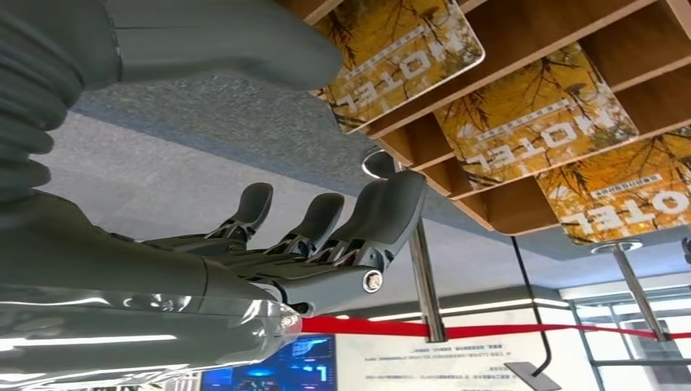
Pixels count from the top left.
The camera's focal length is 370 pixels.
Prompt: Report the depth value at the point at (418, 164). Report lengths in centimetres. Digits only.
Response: 17

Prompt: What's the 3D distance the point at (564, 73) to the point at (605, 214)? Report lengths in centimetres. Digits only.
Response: 7

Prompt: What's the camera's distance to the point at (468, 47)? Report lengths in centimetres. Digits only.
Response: 11

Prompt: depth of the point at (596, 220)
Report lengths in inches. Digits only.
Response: 7

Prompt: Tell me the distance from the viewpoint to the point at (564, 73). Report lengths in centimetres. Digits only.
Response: 14

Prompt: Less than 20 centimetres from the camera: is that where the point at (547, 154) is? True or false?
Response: true

